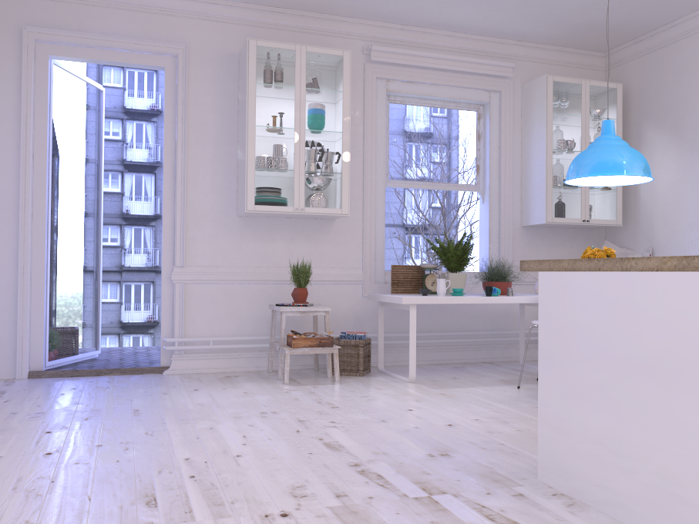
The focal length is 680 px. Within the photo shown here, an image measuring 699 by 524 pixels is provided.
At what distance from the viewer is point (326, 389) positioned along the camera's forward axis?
461cm

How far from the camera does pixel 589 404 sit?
2316mm

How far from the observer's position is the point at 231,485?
2528 millimetres

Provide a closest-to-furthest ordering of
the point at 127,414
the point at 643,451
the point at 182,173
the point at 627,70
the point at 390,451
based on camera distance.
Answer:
the point at 643,451, the point at 390,451, the point at 127,414, the point at 182,173, the point at 627,70

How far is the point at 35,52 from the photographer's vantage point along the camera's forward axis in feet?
16.6

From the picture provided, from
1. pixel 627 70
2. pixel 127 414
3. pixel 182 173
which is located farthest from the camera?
pixel 627 70

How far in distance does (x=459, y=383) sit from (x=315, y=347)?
107cm

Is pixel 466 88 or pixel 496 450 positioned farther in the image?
pixel 466 88

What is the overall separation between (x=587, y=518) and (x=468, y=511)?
38 centimetres

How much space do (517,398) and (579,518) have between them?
214cm

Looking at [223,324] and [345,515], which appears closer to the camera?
[345,515]

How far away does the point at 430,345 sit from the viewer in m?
6.01

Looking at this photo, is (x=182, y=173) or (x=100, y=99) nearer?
(x=182, y=173)

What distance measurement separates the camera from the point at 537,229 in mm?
6359

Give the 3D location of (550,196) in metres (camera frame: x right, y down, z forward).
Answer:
(1.76, -0.58, 5.95)

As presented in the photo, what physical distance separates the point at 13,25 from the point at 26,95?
0.52 meters

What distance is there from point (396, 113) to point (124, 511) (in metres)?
4.55

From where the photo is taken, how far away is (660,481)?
2005mm

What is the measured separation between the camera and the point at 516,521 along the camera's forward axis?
2165mm

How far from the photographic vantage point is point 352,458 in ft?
9.48

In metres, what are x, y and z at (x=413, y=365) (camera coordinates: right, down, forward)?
(0.46, 0.74, 4.90)

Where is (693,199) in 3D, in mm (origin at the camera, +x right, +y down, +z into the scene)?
(2828, -517, 5567)

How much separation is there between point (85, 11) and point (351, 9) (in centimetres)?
204
